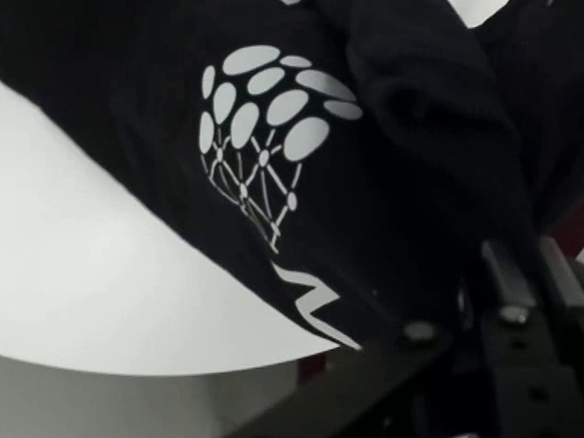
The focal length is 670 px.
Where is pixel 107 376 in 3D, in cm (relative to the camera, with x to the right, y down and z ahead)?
(-26.8, 23.4, 105.0)

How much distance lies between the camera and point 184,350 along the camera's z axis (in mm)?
649

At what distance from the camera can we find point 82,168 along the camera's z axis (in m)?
0.59

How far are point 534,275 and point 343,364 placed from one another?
2.21 inches

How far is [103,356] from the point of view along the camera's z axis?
0.66 meters

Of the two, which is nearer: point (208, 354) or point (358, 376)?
point (358, 376)

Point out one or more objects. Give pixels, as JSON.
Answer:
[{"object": "t-shirt", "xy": [114, 93]}]

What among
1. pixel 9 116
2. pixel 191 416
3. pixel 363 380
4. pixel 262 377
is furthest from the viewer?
pixel 262 377

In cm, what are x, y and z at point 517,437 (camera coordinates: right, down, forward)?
(3.0, 3.0, 8.7)

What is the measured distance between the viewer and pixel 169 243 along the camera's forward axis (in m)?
0.61

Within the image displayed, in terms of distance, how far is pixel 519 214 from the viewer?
153 mm

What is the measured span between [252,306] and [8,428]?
0.44 m

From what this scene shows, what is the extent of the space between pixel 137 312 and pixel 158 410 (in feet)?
1.57

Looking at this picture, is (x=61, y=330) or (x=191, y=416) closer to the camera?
(x=61, y=330)

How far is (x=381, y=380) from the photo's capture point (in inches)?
4.25

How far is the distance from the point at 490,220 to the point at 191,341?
1.706 ft

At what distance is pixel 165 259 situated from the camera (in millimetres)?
617

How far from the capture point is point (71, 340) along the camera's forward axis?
649mm
